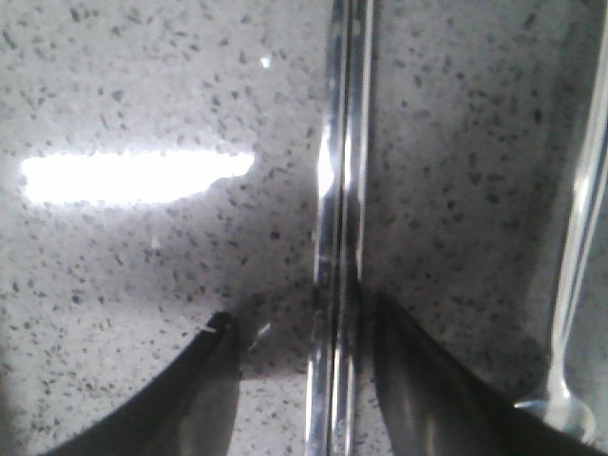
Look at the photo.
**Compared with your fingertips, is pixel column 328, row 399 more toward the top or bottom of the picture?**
bottom

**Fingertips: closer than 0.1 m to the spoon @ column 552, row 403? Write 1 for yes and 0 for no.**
1

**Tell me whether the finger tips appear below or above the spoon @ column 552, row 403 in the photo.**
above

